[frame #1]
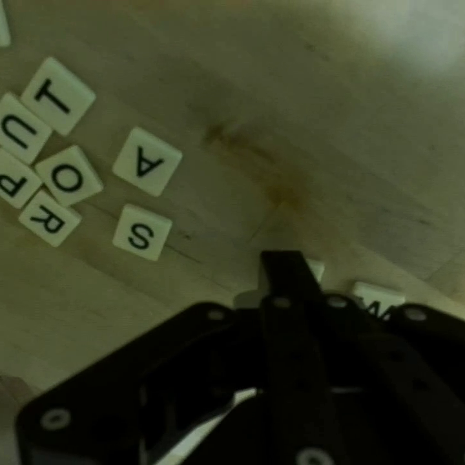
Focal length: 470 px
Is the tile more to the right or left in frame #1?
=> Left.
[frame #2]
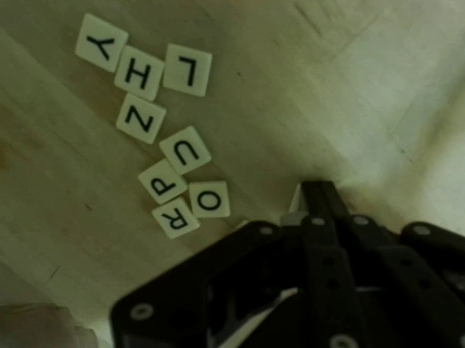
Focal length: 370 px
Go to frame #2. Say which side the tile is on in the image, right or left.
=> Left.
